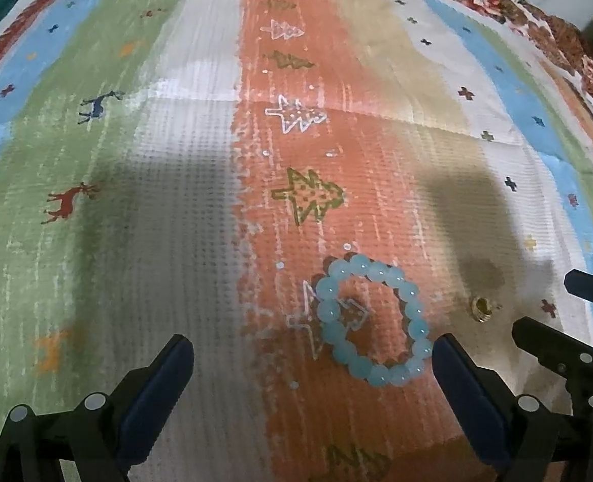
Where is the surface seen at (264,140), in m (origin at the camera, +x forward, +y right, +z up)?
(0.191, -0.021, 0.064)

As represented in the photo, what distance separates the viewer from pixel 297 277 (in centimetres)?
15.7

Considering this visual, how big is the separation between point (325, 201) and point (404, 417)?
129 mm

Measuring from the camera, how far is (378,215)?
18.5 centimetres

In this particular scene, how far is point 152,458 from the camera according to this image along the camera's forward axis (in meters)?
0.104

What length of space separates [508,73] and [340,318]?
1.595ft

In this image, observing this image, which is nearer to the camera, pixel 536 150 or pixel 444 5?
pixel 536 150

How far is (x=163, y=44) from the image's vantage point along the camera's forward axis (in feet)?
0.710

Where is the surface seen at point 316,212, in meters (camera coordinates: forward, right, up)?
(0.177, 0.011, 0.016)

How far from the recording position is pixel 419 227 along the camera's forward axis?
0.621 feet

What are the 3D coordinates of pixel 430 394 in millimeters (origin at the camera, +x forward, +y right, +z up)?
(145, 73, -84)

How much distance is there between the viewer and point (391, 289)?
0.165 m

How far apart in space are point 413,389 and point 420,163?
15.6 centimetres

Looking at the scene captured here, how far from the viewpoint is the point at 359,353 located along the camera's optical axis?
14.7cm

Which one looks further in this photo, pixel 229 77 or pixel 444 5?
pixel 444 5

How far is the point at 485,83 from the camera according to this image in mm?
310

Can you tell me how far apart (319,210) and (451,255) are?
9.2 cm

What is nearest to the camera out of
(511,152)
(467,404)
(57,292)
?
(467,404)

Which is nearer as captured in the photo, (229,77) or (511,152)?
(229,77)

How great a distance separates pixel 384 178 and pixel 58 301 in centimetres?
20.8

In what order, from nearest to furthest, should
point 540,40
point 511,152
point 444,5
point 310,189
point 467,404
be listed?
point 467,404 → point 310,189 → point 511,152 → point 444,5 → point 540,40

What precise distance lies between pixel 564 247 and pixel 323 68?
0.279m

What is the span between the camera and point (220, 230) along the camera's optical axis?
0.524 ft
